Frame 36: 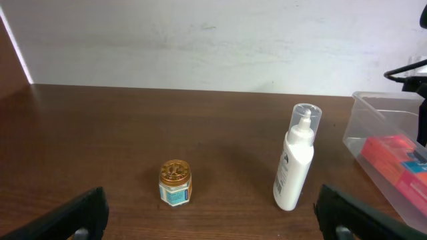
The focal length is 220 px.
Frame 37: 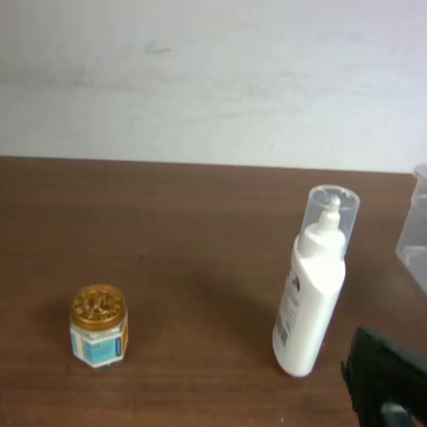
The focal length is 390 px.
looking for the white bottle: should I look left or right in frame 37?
right
